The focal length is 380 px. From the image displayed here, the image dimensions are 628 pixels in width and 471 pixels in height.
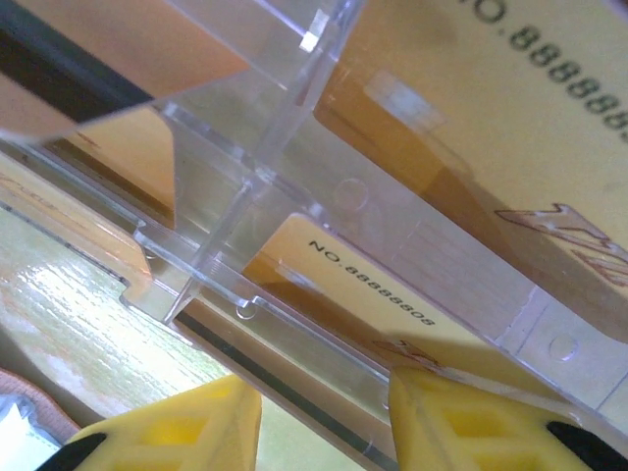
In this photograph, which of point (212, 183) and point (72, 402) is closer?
point (212, 183)

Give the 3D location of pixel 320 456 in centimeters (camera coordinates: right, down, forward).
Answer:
(0.1, 8.2, 14.1)

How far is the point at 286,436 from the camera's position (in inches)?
5.48

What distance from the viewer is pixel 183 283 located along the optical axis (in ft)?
0.29

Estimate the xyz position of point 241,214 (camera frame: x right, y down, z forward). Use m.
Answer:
(-0.015, -0.004, 0.075)

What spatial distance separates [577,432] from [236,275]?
0.07m

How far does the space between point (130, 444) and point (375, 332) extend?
48mm

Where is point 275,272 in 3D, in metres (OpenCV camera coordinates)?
(-0.008, 0.007, 0.077)

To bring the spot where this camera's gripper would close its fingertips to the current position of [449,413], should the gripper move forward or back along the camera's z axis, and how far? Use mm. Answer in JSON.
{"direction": "back", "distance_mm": 23}

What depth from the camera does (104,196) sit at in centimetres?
8.2

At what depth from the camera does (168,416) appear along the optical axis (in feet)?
0.23

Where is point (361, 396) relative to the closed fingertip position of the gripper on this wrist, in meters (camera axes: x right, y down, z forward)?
(0.009, 0.001, -0.003)

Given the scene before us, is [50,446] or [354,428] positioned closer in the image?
[354,428]

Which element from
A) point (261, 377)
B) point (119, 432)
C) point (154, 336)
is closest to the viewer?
point (119, 432)

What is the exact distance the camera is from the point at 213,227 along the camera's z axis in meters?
0.08

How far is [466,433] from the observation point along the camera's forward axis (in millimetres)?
72

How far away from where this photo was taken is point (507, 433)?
6.4cm

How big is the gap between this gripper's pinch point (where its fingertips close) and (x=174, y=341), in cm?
6.4

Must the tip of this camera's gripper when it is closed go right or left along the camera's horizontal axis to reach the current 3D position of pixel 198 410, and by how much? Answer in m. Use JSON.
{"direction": "left", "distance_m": 0.024}

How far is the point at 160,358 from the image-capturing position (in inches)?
5.19

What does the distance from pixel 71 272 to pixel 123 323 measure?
0.02 m

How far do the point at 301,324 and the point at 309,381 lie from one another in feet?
0.05

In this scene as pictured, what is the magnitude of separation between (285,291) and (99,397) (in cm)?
9.8

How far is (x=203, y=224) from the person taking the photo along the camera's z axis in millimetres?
80

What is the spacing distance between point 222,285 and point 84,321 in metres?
0.07

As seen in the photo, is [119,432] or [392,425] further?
[392,425]

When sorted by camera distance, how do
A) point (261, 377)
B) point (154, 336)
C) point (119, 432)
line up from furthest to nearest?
1. point (154, 336)
2. point (261, 377)
3. point (119, 432)
